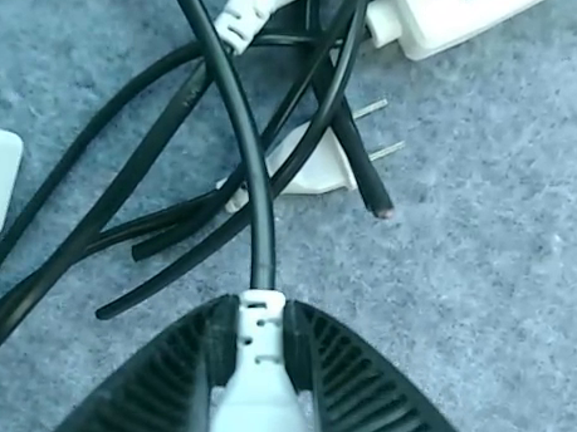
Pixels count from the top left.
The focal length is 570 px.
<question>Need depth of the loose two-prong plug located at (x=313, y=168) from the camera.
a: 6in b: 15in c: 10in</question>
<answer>a: 6in</answer>
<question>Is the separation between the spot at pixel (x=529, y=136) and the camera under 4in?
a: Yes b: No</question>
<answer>b: No</answer>
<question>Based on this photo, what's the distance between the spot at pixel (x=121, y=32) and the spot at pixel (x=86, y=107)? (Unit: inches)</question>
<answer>1in</answer>
